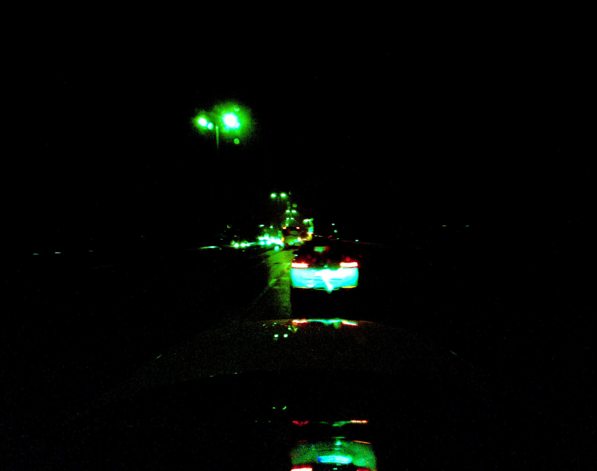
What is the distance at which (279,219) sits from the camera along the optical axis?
45604mm

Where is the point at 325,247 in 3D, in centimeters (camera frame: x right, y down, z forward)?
(53, 32, 528)

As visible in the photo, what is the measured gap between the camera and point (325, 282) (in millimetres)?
5072

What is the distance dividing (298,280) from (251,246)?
1862 cm

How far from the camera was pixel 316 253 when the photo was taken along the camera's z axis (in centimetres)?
519

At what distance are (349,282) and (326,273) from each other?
554 mm

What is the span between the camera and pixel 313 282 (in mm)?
5135

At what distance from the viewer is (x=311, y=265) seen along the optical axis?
17.0ft

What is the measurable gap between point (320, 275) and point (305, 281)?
1.25ft

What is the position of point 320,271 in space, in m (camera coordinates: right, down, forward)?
(0.40, 0.85, 5.13)

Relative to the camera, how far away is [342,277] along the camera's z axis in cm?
516

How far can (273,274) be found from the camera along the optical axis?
9.17m

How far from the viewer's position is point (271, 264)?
12.6 m

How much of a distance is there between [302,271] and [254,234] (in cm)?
6585

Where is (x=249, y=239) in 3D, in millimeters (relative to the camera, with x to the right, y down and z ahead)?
(-16464, 1719, 69208)

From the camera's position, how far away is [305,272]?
17.0ft

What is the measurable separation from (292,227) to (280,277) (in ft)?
76.1
